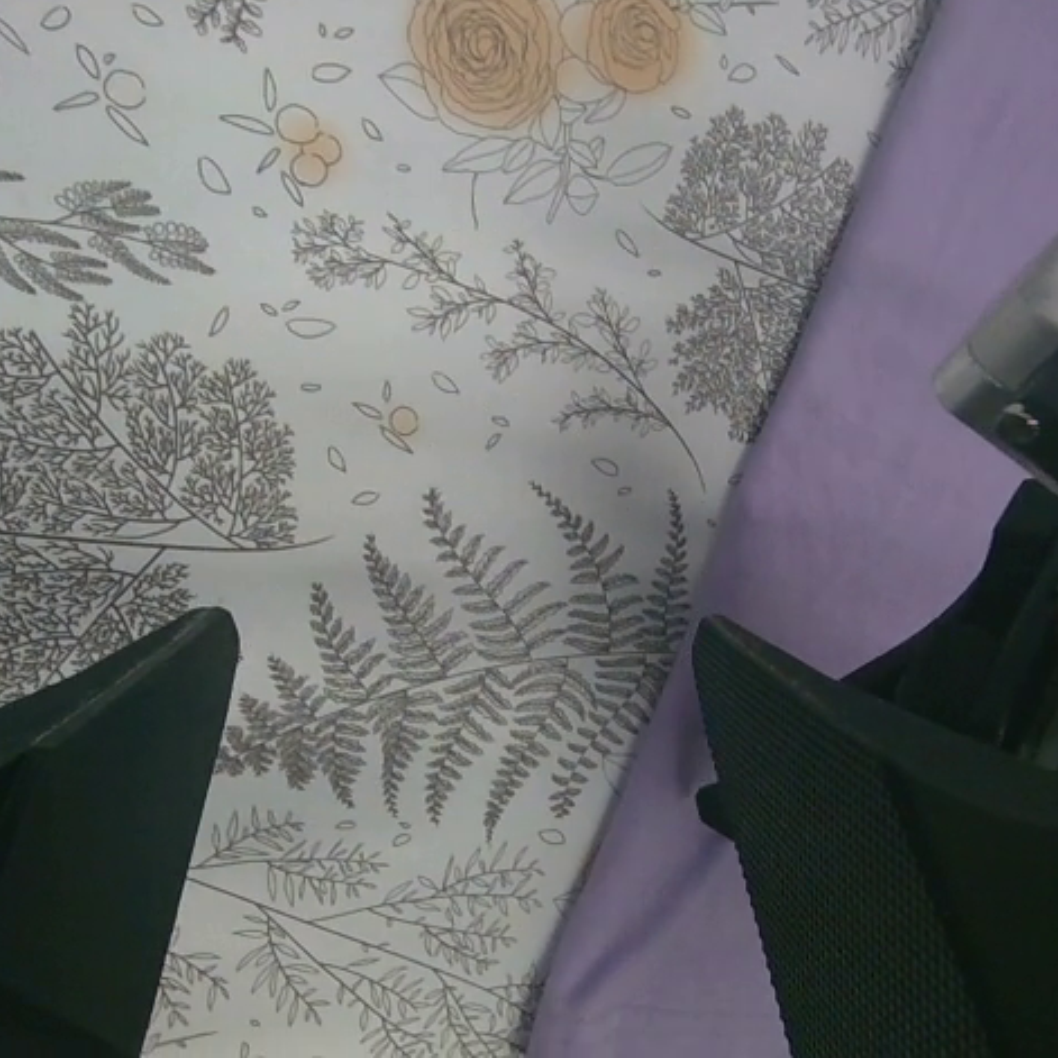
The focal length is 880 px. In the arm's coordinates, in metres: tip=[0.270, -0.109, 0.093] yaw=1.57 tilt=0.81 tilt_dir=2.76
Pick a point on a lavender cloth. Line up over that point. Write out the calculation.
Lavender cloth: at (1050, 102)
Going straight down, the gripper lands at: (347, 558)
Gap right in the image ~ 0.224 m
Gap up in the image ~ 0.133 m
Image right, in the arm's axes = (cos(yaw), sin(yaw)) = (cos(1.57), sin(1.57)) = (0.001, 1.000)
Image up, in the arm's axes = (-sin(yaw), cos(yaw)) = (-1.000, 0.001)
Move = gap right * image right + gap up * image up = 0.224 * (0.001, 1.000) + 0.133 * (-1.000, 0.001) = (-0.133, 0.224) m
New position = tip + move = (0.270, -0.109) + (-0.133, 0.224) = (0.137, 0.115) m
Distance to move = sqrt((-0.133)**2 + 0.224**2) = 0.261 m
Lined up before the move (within 0.02 m)? 0.261 >= 0.02, so no
